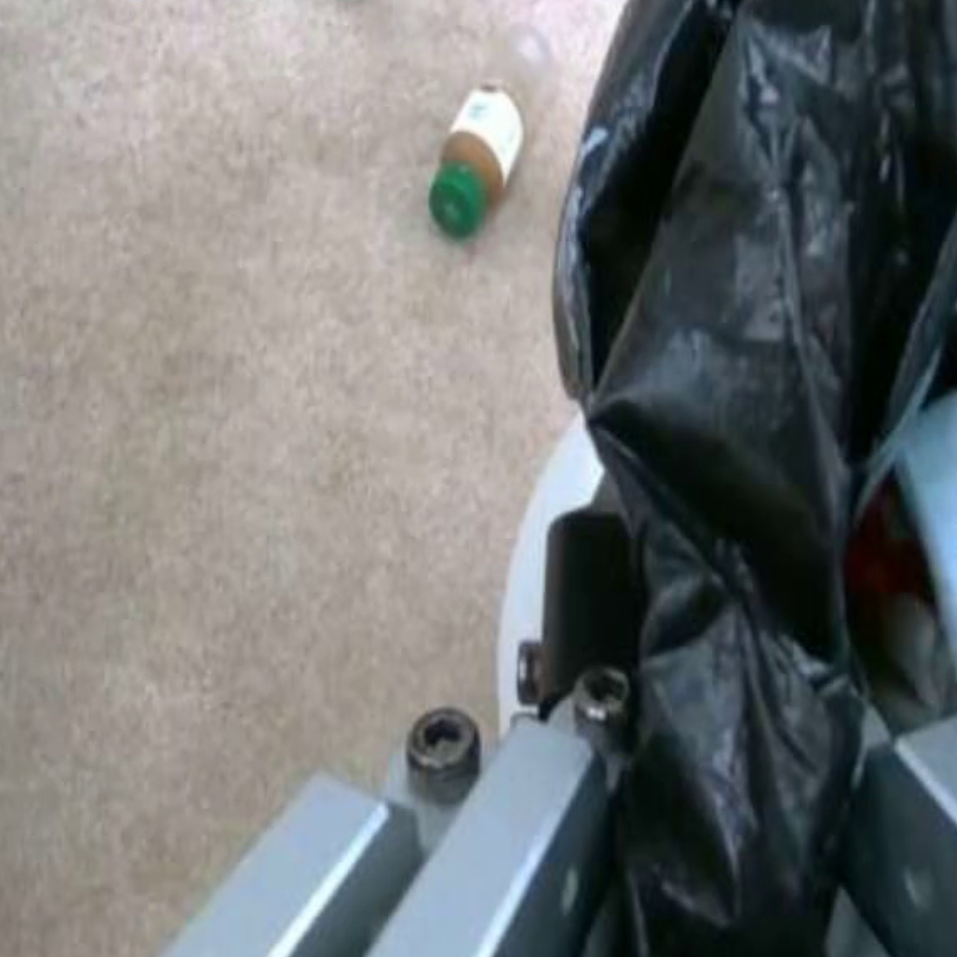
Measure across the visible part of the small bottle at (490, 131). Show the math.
Real size ≈ 5.1 cm
Edge pixels: (457, 117), (521, 145)
Size in pixels = sqrt((521 - 457)^2 + (145 - 117)^2) = 70 px
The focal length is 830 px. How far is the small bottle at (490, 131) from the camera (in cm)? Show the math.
Distance = focal length * real size / size in pixels = 830 * 5.1 / 70 = 60.5 cm
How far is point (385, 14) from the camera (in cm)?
71.0
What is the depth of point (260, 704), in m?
0.453
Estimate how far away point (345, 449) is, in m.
0.531
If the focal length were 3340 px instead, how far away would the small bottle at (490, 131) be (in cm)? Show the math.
Distance = focal length * real size / size in pixels = 3340 * 5.1 / 70 = 243.3 cm
